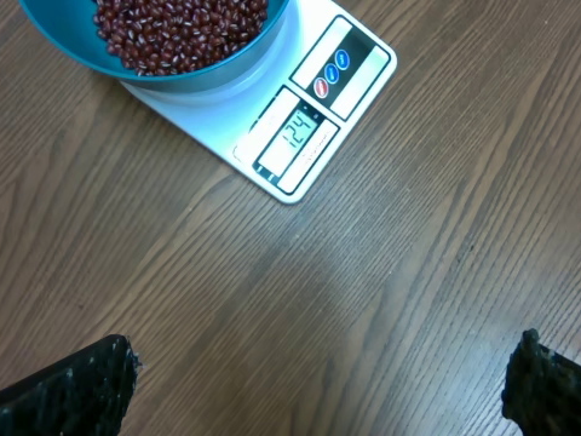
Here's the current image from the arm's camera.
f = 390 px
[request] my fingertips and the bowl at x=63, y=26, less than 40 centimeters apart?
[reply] Yes
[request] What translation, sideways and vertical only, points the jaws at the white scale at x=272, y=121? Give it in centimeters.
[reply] Left: 4.2 centimeters / up: 0.7 centimeters
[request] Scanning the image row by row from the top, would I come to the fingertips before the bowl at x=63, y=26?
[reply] No
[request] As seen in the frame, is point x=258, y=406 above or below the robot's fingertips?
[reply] Below
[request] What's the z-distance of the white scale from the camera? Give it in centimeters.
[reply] 30.0 centimeters
